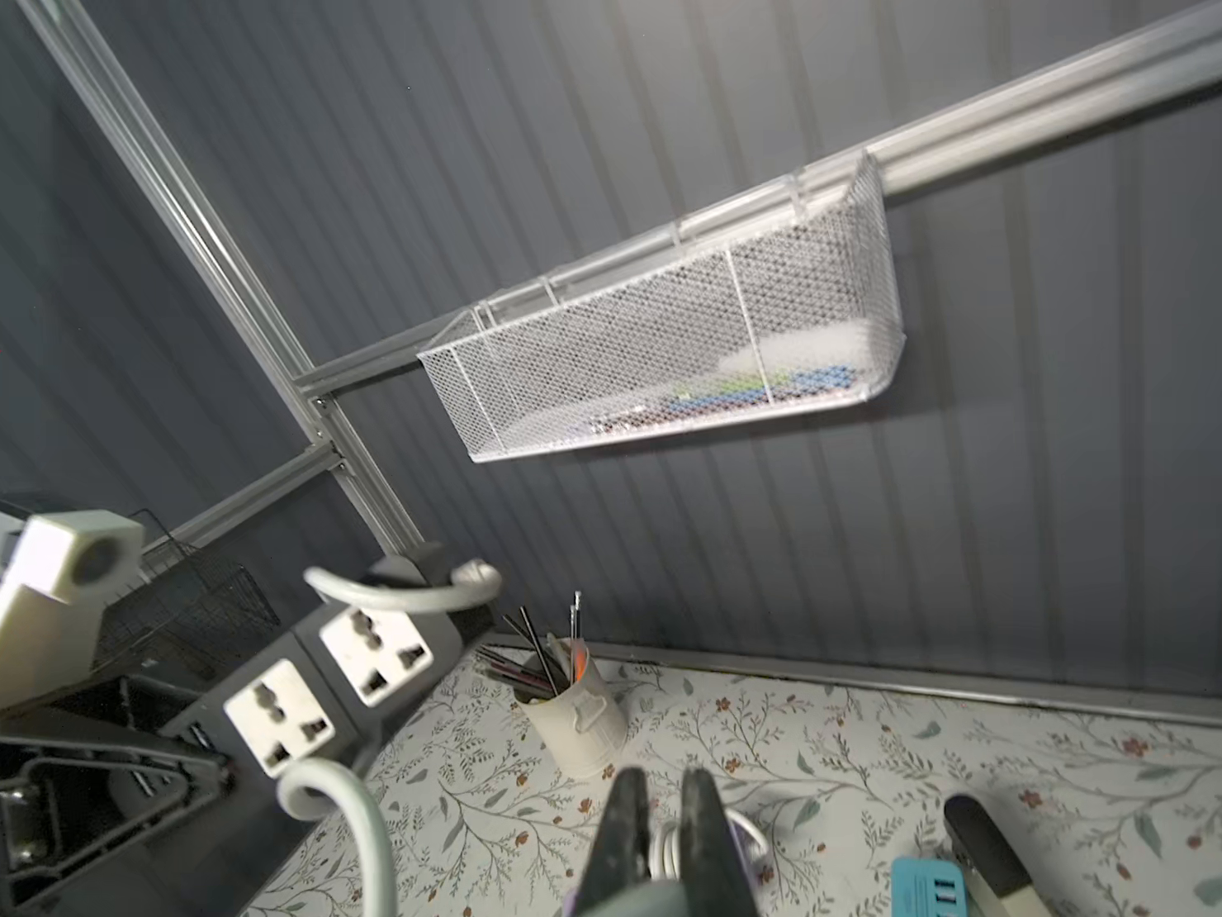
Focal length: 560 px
Tell me the width of the white plug located at (280, 720) in the real world. (Unit: inches) Just the number. -> 1.3
I'm wondering how far the pen cup located at (577, 720) is from the blue power strip located at (924, 886). (Unit: inches) Just the number. -> 13.5
What's the depth to the pen cup, in inches? Just the number. -> 23.2
Of the white plug located at (280, 720) and the blue power strip, which is a longer way from the camera? -> blue power strip
